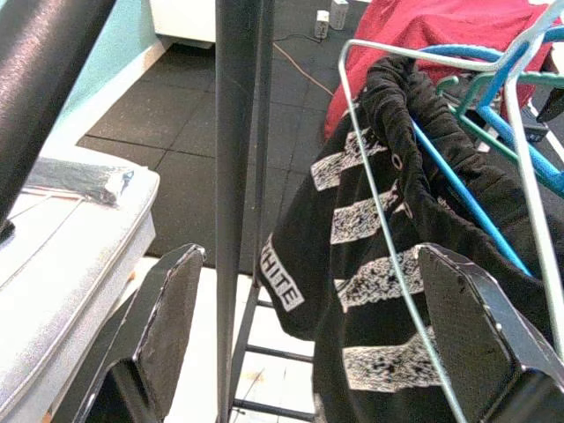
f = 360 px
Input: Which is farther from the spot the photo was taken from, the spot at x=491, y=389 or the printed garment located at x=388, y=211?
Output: The printed garment located at x=388, y=211 lies farther out.
